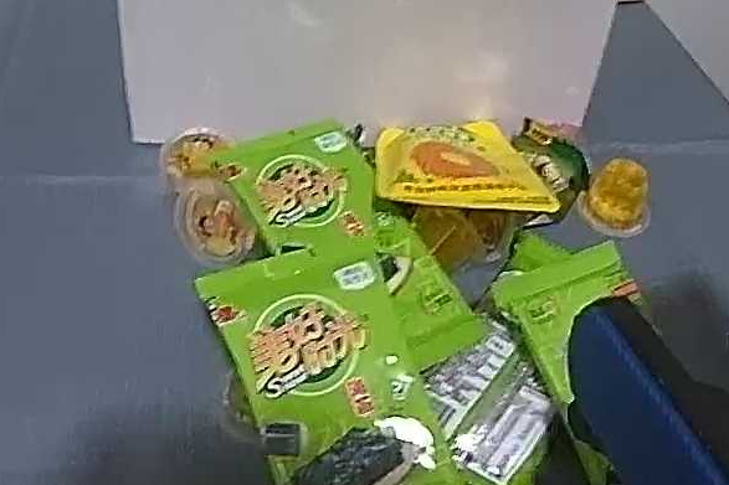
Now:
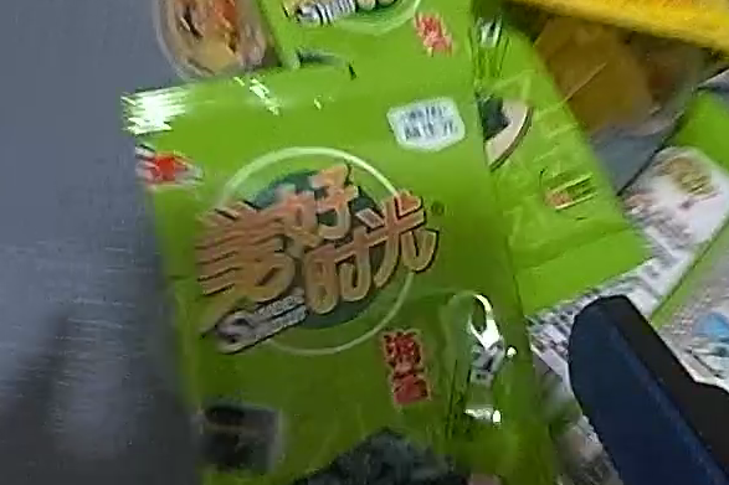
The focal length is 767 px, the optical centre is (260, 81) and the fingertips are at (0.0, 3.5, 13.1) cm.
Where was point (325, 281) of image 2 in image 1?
[314, 359]
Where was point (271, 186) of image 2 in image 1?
[281, 316]
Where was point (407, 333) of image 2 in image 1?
[359, 379]
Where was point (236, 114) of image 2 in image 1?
[256, 282]
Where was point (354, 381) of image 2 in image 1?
[335, 407]
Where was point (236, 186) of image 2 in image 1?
[264, 318]
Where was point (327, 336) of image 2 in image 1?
[319, 385]
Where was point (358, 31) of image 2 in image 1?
[308, 227]
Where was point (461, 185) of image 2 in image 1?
[376, 304]
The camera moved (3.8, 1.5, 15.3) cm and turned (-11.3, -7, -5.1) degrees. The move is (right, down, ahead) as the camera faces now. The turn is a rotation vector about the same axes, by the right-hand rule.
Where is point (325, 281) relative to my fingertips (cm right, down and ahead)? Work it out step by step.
In image 1: (314, 359)
Lens distortion: too large to triangulate
Depth by eye ~ 14.6 cm
Right of the camera = (x - centre x) * depth / focal length = (325 - 260) * 14.6 / 767 = 1.2 cm
Down from the camera = (y - centre y) * depth / focal length = (281 - 81) * 14.6 / 767 = 3.8 cm
From the fingertips = (right, down, depth) - fingertips = (1.2, 3.8, 14.6) - (0.0, 3.5, 13.1) = (1.2, 0.3, 1.5) cm
Between the fingers? maybe
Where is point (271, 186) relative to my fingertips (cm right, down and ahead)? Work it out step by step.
In image 1: (281, 316)
Lens distortion: small
Corrected for the turn = (281, 316) rotated by (11.3, 7, 5.1) degrees = (359, 164)
Disparity in x = 359 - 271 = 88 px
Pixels from centre = 359 - 260 = 99 px
Depth = (focal length * move right - pixels from centre * move ahead) / disparity = (767 * 3.8 - 99 * 15.3) / 88 = (2914.6 - 1514.7) / 88 = 1399.9 / 88 = 15.9 cm
Right of the camera = (x - centre x) * depth / focal length = (271 - 260) * 15.9 / 767 = 0.2 cm
Down from the camera = (y - centre y) * depth / focal length = (186 - 81) * 15.9 / 767 = 2.2 cm
From the fingertips = (right, down, depth) - fingertips = (0.2, 2.2, 15.9) - (0.0, 3.5, 13.1) = (0.2, -1.3, 2.8) cm
Between the fingers? no
